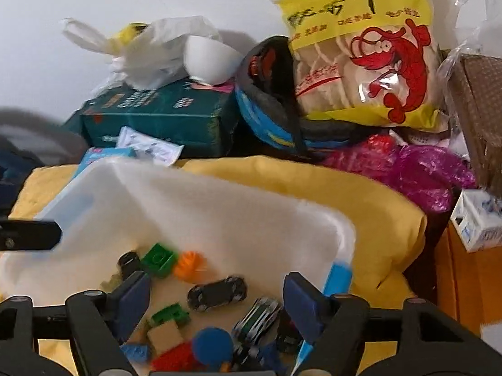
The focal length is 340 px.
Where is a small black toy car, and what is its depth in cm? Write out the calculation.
Pixel: (227, 291)
Opposite edges: (187, 301), (246, 285)
Apparent size = √((246 - 187)² + (301 - 285)²) = 61 px
Actual size ≈ 6.7 cm
Distance = focal length · actual size / apparent size = 340 · 6.7 / 61 = 37.3 cm
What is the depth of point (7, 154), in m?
0.734
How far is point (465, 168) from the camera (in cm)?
35.9
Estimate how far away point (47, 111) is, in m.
0.880
